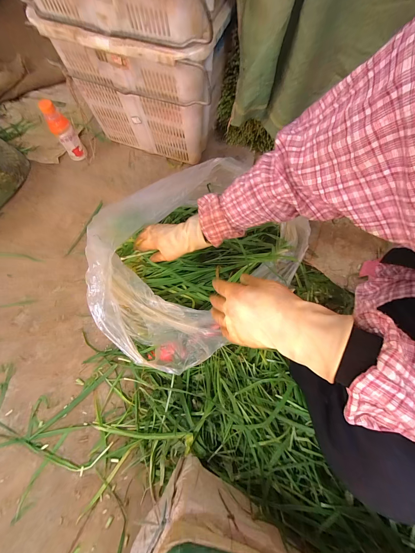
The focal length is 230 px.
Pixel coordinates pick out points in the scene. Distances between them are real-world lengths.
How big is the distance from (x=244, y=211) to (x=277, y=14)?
1.415ft

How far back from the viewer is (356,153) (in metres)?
0.216

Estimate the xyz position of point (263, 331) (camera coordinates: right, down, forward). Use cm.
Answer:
(6.3, 6.2, 25.9)

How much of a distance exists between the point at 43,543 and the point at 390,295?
879 millimetres

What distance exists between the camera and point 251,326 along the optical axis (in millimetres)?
269

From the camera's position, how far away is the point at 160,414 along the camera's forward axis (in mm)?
565

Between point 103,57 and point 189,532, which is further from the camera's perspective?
point 103,57

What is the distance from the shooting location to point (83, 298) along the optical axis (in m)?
0.696

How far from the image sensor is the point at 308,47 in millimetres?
509

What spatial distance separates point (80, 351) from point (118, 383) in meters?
0.146

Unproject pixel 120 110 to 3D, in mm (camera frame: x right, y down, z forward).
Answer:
(-267, -512, 706)

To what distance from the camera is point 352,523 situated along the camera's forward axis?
0.373 metres

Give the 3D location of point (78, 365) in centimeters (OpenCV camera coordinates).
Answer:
(-36.2, 24.9, 64.3)

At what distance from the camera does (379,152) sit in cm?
20.4

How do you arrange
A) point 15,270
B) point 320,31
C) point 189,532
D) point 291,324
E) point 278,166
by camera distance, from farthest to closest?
point 15,270 → point 320,31 → point 189,532 → point 278,166 → point 291,324

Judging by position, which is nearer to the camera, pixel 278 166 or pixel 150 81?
pixel 278 166

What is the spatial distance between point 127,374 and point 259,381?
0.355 meters

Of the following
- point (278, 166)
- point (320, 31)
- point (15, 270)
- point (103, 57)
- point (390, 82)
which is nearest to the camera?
point (390, 82)

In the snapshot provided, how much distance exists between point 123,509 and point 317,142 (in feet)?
2.691

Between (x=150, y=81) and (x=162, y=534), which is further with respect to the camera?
(x=150, y=81)

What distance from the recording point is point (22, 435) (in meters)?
0.587

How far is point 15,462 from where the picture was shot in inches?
22.45

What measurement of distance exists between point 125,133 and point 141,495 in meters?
1.063
